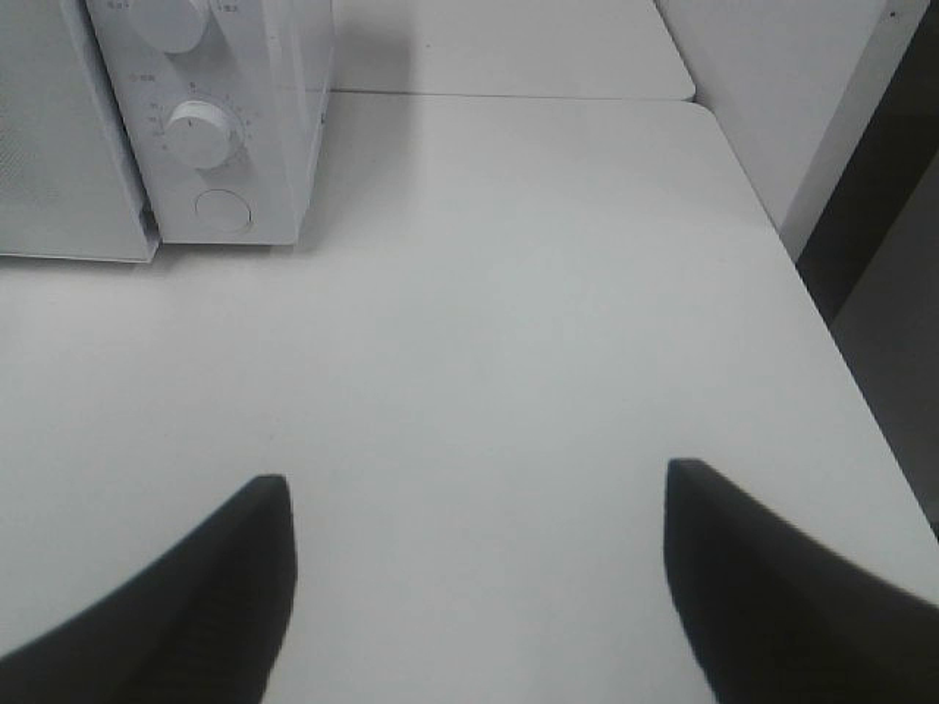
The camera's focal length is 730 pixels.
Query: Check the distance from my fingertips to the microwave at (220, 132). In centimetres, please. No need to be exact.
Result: Around 37cm to the microwave at (220, 132).
